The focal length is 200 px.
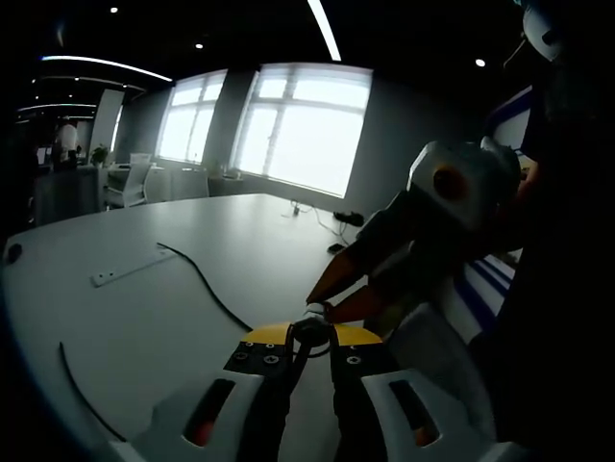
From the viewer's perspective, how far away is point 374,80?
1.916 m

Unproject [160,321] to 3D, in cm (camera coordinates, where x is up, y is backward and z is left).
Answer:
(-17.3, -28.8, 29.3)

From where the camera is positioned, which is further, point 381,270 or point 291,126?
point 291,126

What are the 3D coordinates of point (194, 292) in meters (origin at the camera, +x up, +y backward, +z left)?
(-0.141, -0.415, 0.279)

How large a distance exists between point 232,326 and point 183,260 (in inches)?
11.86

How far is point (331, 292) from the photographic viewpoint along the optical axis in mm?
150

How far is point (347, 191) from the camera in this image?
2318 millimetres

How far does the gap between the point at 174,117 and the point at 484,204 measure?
5153mm

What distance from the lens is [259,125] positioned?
2.662m

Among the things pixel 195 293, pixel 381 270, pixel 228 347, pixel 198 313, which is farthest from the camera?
pixel 195 293

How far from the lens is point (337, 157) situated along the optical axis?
2374 mm

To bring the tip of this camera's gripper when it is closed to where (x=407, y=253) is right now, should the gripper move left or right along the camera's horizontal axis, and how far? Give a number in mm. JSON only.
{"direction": "right", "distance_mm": 80}

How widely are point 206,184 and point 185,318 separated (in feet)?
6.027

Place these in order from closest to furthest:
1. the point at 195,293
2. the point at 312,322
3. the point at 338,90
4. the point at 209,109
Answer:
the point at 312,322, the point at 195,293, the point at 338,90, the point at 209,109

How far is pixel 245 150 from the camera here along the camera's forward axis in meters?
2.812

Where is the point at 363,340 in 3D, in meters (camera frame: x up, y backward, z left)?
(-0.053, -0.089, -0.026)

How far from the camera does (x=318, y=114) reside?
234.6 centimetres

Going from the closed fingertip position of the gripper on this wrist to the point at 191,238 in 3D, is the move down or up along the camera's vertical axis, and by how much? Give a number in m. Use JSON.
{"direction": "up", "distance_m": 0.039}

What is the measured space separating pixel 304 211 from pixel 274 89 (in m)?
2.170

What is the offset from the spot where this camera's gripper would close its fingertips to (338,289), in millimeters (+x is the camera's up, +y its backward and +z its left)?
(16, -35, -17)

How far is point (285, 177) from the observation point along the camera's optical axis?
266.7cm

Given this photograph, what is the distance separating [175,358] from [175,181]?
5.652ft

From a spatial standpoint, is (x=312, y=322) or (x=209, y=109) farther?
(x=209, y=109)

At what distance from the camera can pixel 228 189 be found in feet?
8.204

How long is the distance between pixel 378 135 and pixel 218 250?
2133 millimetres

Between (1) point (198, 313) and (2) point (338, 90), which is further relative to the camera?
(2) point (338, 90)

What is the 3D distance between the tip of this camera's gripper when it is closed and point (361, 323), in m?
0.402
